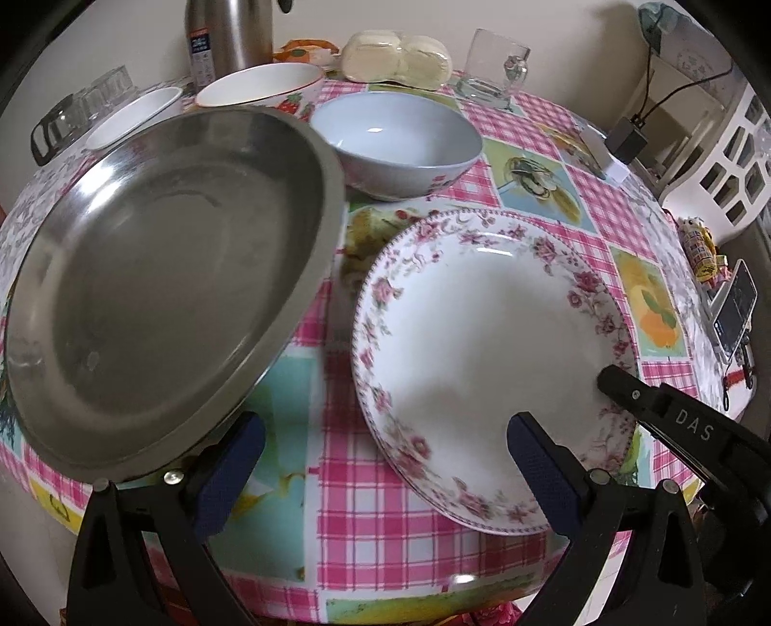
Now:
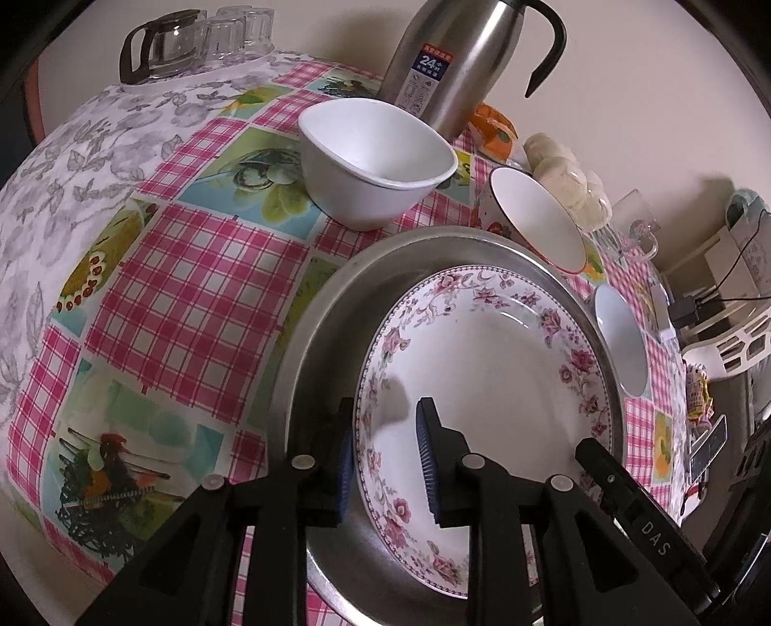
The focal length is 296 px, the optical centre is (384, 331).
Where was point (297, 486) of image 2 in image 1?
on the gripper
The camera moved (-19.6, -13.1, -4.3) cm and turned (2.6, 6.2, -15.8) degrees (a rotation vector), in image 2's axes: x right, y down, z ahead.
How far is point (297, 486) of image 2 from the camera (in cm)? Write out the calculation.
In image 1: it moves with the camera, so can't triangulate
Depth ≈ 6.6 cm
